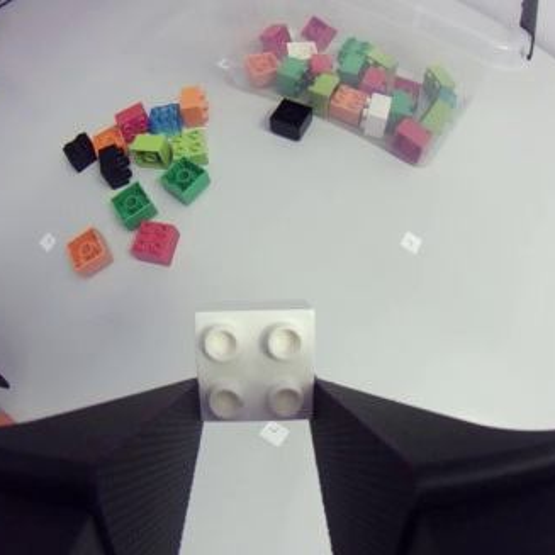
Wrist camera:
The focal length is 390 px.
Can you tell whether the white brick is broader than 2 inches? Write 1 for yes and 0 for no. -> 0
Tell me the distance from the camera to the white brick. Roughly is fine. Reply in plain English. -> From where the picture was taken, the white brick is about 4 inches away.
